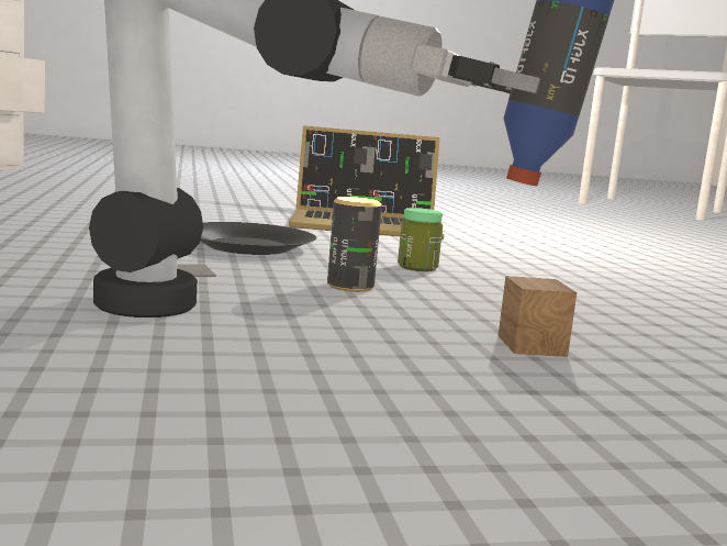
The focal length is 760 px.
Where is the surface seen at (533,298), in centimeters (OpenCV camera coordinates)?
(17.9, 2.6, 80.0)

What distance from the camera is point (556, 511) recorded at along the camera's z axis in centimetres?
48.5

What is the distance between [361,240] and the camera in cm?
100.8

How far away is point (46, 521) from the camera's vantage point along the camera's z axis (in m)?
0.42

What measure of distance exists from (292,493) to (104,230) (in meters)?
0.45

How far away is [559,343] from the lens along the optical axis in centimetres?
81.4

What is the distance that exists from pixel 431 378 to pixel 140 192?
0.37 metres

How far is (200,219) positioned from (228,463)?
1.402 feet

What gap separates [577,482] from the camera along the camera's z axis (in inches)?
20.73

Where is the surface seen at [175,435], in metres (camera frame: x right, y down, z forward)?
(-0.134, 0.116, 0.541)

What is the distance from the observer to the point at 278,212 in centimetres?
173.4

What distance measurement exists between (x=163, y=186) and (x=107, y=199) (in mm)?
60

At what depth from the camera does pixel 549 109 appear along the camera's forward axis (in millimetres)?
667

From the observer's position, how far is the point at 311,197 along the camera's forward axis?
5.690 feet

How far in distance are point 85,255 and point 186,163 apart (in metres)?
1.83

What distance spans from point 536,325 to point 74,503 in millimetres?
514

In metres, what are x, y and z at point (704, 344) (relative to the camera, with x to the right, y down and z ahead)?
(0.411, 0.086, 0.921)

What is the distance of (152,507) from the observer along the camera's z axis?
0.44 meters
